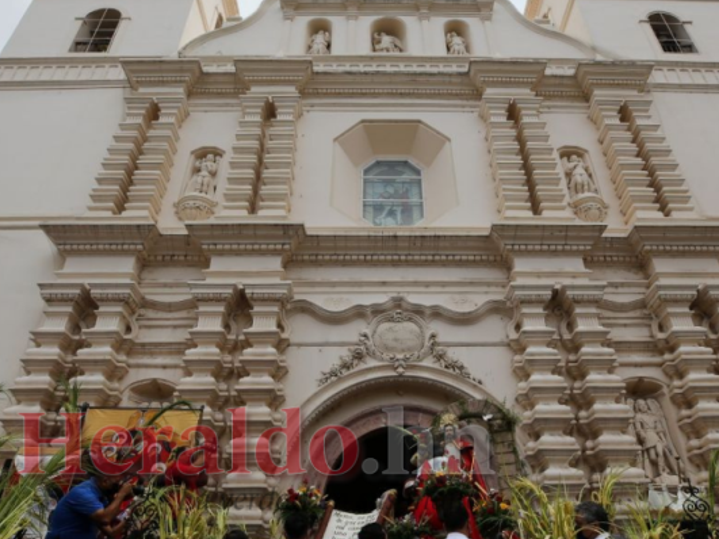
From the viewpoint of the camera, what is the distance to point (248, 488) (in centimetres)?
849

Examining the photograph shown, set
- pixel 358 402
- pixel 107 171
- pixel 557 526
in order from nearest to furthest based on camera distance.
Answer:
pixel 557 526 < pixel 358 402 < pixel 107 171

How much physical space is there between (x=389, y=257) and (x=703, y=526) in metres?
7.32

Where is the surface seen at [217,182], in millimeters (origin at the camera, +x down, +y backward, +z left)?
(-1908, -13102, 3129)

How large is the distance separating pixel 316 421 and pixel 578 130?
960cm

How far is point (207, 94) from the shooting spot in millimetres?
14934

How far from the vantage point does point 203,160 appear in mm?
13489

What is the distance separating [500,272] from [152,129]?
8631mm

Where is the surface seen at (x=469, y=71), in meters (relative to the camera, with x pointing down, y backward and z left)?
(-4.85, -14.45, -2.71)

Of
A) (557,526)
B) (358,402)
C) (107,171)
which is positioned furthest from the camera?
(107,171)

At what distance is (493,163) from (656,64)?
6083 mm

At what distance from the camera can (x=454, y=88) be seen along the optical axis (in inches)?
575

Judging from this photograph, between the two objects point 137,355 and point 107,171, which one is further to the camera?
point 107,171

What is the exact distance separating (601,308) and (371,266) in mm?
4496

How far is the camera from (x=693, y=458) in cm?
912

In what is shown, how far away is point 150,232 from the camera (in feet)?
37.0

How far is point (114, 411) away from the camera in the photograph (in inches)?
343

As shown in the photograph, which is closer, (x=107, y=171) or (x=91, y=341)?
(x=91, y=341)

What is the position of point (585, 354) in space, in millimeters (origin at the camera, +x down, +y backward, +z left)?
(1477, -9838, -3936)

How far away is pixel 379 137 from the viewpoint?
1448 cm

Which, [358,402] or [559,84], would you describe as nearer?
[358,402]

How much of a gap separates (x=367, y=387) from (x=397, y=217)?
4619 millimetres

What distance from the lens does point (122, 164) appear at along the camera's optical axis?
12.8m
